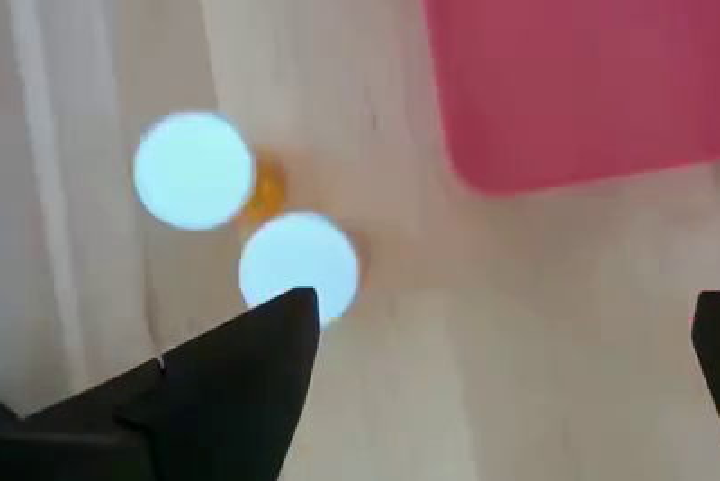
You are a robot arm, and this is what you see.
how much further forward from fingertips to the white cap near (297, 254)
about 10.2 cm

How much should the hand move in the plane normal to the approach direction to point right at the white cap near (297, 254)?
left: 6.1 cm, down: 3.3 cm

